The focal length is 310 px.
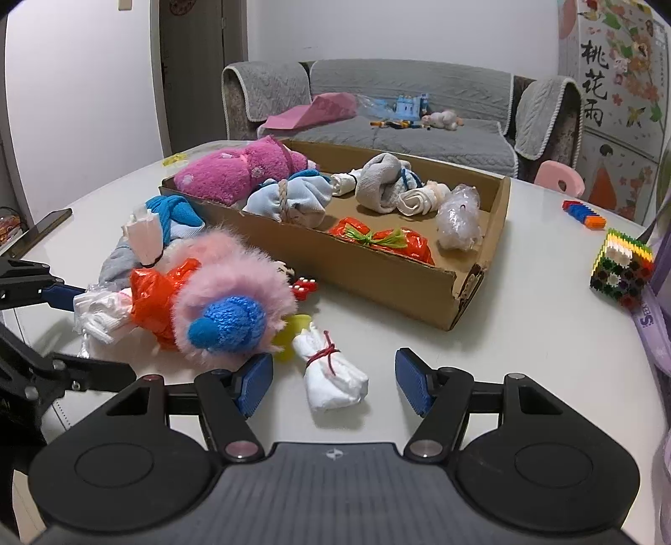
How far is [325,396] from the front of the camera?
126mm

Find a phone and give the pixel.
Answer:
[46, 222]

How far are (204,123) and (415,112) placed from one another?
1.582m

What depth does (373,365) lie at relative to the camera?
6.52 inches

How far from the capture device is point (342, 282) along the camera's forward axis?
0.657 ft

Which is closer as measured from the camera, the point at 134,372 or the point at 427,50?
the point at 134,372

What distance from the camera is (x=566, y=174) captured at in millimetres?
602

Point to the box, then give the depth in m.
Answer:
(378, 273), 0.176 m

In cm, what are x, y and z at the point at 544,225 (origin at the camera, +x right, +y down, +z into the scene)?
(25.2, -7.4, 31.0)

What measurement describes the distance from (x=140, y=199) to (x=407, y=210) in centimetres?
39.4

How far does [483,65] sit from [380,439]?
183.8 cm

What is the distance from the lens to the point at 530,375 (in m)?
0.152

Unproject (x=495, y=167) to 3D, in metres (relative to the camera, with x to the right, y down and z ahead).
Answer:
(0.572, -0.427, 0.951)

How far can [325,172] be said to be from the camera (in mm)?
420

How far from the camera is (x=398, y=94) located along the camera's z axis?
1.416 meters

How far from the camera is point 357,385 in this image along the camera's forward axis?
0.125 metres

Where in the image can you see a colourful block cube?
[621, 268]

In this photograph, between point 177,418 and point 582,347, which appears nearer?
point 177,418

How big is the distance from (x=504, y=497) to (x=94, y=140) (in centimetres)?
169.4

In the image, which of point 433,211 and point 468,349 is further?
point 433,211
